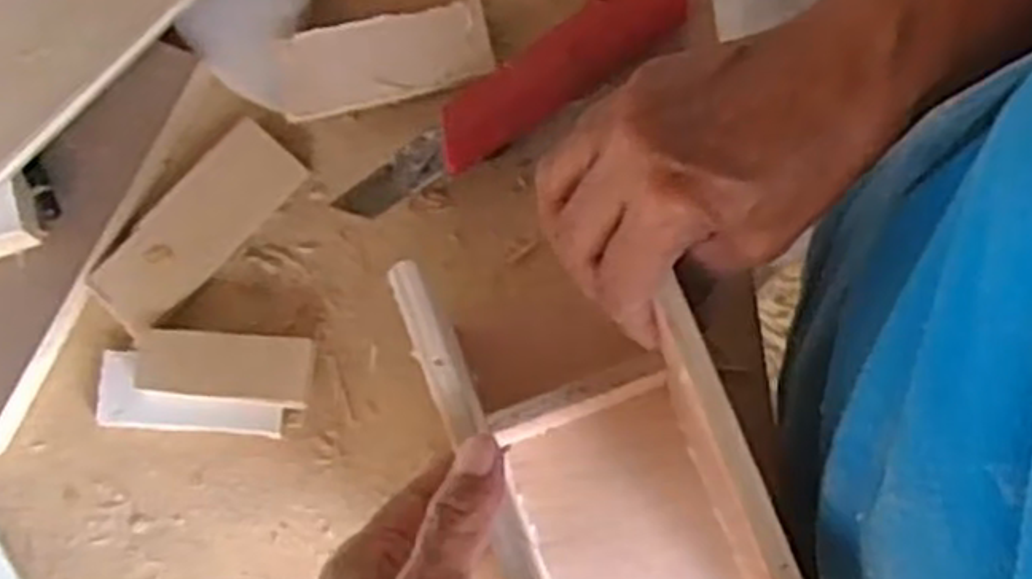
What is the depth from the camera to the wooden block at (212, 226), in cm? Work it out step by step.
Edges: (110, 314), (282, 144)
Physical size across the view: about 9.7 cm
Size in the image = sqrt((282 - 110)^2 + (314 - 144)^2) = 242 px
Focal length: about 1090 px
Distance from the camera = focal length * physical size / size in the image = 1090 * 9.7 / 242 = 43.7 cm
